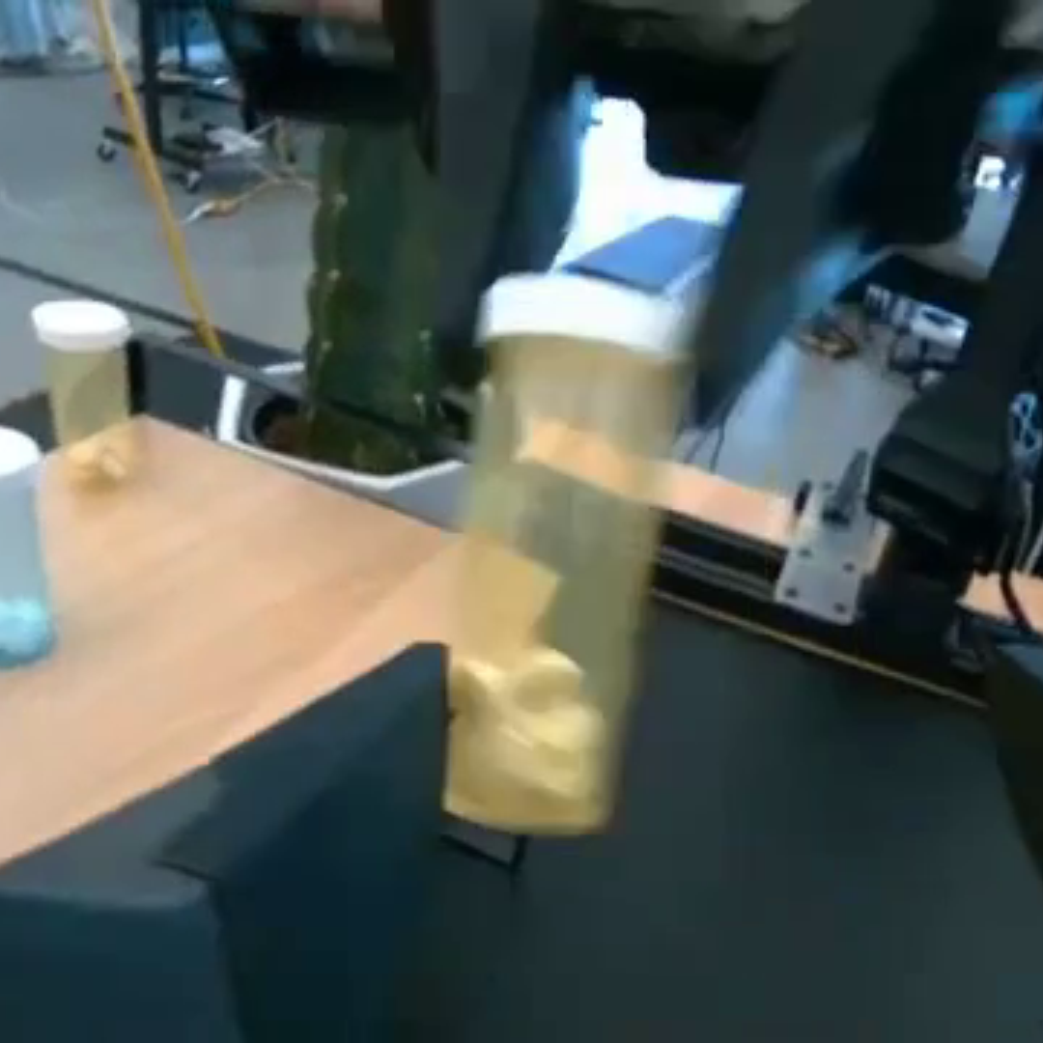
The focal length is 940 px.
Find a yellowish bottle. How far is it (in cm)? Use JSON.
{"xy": [82, 328], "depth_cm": 30.4}
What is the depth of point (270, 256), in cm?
332.9
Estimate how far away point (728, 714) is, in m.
0.512
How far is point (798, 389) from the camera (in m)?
3.084
